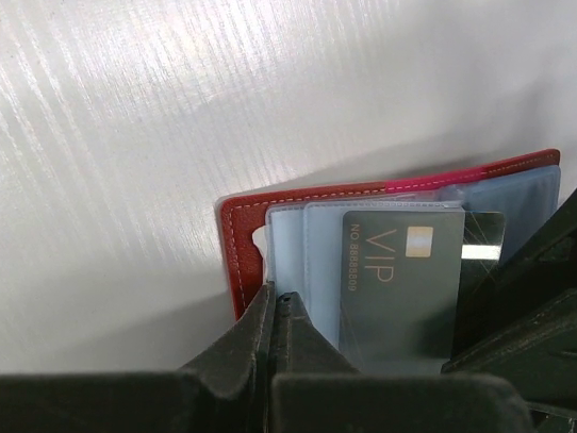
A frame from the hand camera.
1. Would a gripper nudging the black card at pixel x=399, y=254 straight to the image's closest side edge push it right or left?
right
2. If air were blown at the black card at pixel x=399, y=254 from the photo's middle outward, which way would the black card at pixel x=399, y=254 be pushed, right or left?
right
